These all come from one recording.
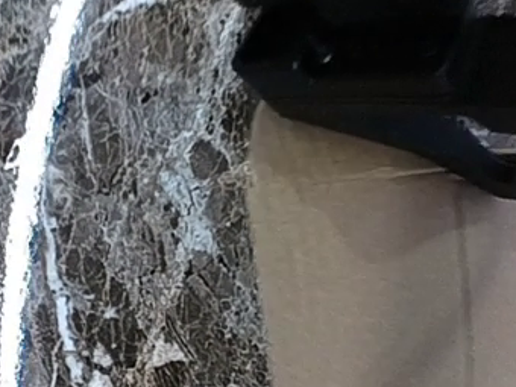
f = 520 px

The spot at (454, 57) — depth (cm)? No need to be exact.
Around 8 centimeters.
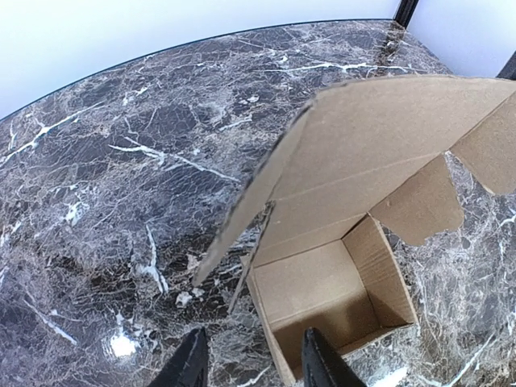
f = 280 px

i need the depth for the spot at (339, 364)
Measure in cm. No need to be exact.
Around 6 centimeters.
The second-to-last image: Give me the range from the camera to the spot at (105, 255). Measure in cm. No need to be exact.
Around 21 centimeters.
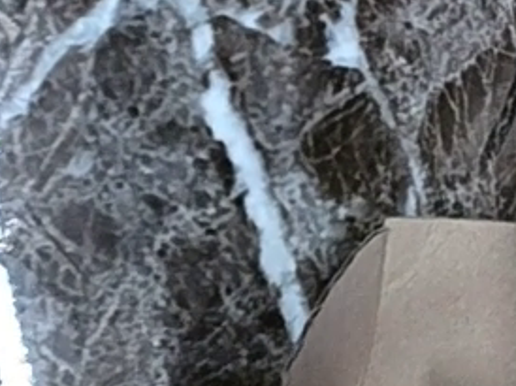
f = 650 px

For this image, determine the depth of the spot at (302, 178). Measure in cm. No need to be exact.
Around 12 centimeters.
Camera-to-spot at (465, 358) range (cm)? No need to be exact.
Around 11 centimeters.
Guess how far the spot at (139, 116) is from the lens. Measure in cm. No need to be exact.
Around 11 centimeters.
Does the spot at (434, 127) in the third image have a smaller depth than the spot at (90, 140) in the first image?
Yes.
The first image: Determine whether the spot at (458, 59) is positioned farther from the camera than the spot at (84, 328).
No.
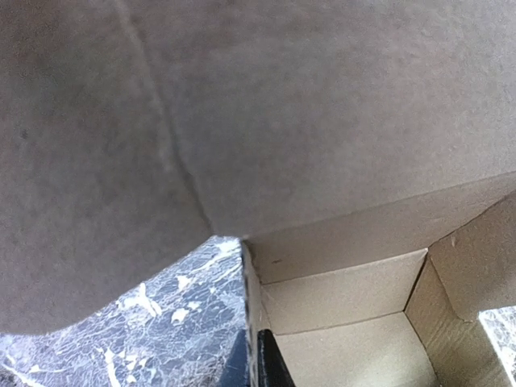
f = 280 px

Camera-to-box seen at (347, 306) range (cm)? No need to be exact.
Around 14 centimeters.
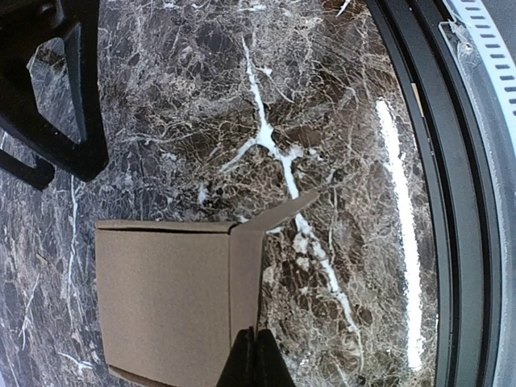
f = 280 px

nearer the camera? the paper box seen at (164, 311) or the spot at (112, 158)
The paper box seen at (164, 311).
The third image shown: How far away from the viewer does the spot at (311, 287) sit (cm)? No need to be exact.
Around 12 centimeters.
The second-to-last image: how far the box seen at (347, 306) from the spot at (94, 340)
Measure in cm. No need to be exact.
Around 19 centimeters.
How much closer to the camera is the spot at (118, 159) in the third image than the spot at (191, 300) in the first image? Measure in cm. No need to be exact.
10 centimeters.
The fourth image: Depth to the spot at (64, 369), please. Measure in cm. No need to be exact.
Around 15 centimeters.
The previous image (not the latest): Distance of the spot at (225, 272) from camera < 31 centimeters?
Yes.
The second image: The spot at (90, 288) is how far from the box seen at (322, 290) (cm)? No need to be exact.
Around 23 centimeters.
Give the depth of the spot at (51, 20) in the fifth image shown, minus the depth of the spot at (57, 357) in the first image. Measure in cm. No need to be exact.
-14 centimeters.
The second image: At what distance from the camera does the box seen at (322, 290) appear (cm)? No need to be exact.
Around 24 centimeters.
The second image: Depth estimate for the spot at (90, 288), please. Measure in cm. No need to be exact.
Around 23 centimeters.
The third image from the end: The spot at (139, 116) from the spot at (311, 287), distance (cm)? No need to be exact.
Around 4 centimeters.
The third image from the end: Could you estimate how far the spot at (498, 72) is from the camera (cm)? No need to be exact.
Around 11 centimeters.
